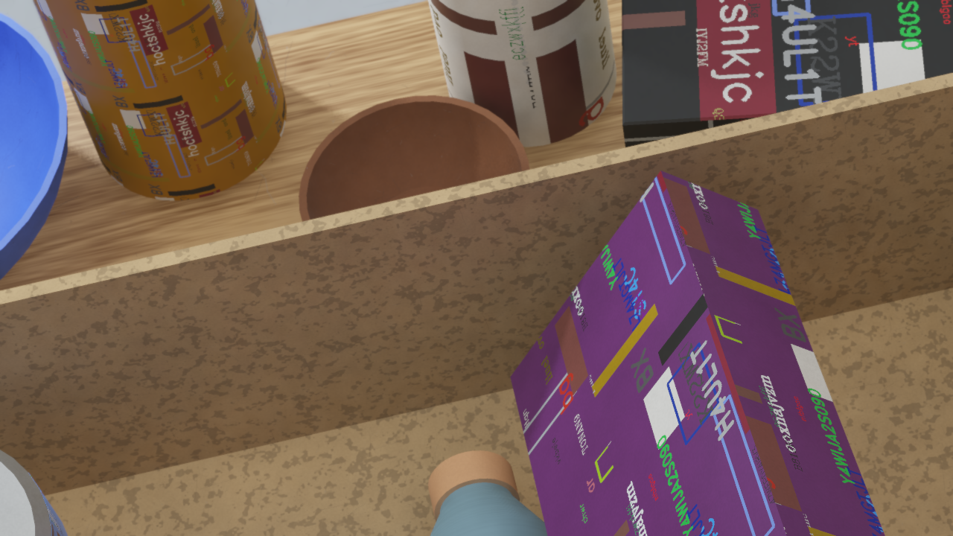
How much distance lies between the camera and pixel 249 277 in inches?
30.83

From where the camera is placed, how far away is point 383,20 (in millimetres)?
982

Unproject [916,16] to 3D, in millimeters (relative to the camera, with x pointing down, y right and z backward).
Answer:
(-87, 153, -821)

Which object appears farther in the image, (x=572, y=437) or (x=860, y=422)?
(x=860, y=422)

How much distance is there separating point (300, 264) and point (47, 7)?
0.153 m

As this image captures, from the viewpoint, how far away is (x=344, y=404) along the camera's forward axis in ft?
2.799

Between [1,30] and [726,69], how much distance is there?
303mm

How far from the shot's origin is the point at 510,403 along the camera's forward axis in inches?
33.90

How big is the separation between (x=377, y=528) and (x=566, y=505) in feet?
0.423

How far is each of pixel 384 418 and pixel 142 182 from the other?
5.76 inches

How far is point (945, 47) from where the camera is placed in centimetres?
81.1

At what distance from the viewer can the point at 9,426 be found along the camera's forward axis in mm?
826

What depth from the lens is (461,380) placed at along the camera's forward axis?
2.804 ft

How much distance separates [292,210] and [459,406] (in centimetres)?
11.9

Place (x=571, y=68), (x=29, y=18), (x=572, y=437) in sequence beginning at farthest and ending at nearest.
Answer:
(x=29, y=18) → (x=571, y=68) → (x=572, y=437)

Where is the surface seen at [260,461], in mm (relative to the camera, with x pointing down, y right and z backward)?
(71, -79, -861)

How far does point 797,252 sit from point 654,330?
131mm

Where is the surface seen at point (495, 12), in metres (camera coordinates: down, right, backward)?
(-0.093, 0.007, -0.862)

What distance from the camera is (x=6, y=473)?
0.745 metres

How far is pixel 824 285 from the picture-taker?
848mm

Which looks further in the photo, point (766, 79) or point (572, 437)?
point (766, 79)

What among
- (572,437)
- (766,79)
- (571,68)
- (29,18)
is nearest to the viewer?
(572,437)
